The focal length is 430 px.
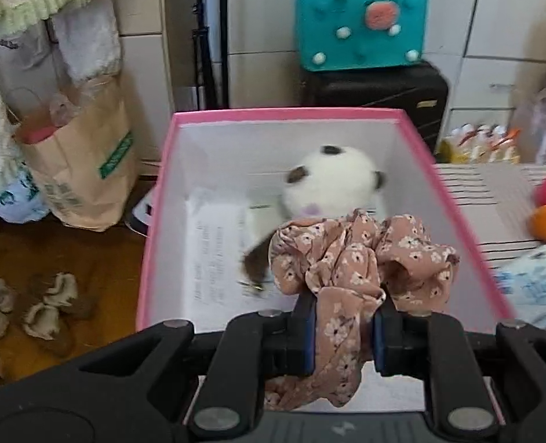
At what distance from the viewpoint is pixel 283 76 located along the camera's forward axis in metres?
1.148

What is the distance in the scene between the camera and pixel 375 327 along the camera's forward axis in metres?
0.115

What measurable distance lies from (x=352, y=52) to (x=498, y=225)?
64.4 cm

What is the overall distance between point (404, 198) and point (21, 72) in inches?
50.90

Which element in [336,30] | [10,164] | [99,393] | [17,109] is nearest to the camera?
[99,393]

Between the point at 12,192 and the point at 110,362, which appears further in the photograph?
the point at 12,192

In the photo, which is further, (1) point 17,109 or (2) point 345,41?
(1) point 17,109

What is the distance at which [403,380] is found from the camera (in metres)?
0.299

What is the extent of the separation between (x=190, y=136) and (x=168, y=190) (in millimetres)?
73

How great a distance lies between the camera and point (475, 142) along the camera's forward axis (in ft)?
4.269

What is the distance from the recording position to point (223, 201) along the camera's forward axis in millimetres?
428

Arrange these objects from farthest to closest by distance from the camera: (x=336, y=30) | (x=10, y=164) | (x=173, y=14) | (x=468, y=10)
(x=173, y=14) > (x=468, y=10) > (x=336, y=30) > (x=10, y=164)

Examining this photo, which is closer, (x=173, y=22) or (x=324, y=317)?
(x=324, y=317)

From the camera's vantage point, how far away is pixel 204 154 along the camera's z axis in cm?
39.2

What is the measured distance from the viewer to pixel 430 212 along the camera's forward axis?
1.046 ft

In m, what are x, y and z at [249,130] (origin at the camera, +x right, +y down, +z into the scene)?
(-0.022, -0.080, 0.377)

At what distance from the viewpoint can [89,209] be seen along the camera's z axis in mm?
1070

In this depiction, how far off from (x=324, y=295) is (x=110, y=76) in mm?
1176

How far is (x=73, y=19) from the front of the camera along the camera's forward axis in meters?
0.961

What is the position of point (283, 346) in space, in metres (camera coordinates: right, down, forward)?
(0.002, 0.029, 0.099)

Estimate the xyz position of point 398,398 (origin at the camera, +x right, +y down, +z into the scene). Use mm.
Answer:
(87, 131, 288)

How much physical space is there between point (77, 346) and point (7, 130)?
1.892ft

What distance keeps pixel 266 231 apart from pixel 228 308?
7.7cm
